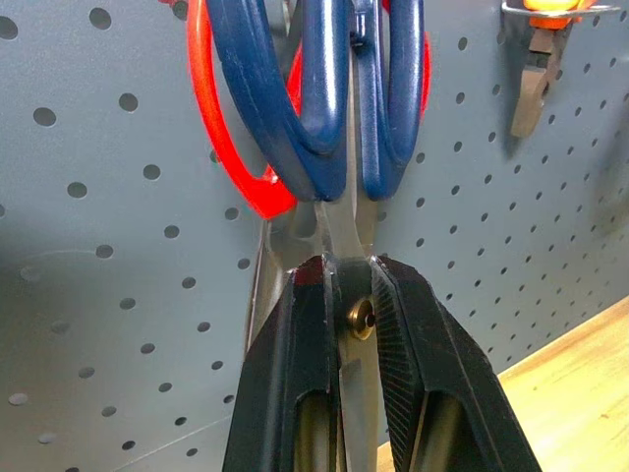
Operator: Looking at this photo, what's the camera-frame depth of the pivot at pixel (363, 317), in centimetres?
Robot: 9.3 centimetres from the camera.
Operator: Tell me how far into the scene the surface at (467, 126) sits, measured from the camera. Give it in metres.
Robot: 0.211 metres, roughly.
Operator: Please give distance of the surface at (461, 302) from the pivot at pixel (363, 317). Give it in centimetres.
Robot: Roughly 20.6 centimetres in a straight line.
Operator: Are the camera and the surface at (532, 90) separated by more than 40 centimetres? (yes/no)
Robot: No.
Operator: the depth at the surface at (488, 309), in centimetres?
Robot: That's 29.7 centimetres.
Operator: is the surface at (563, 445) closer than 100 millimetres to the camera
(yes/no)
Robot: No.
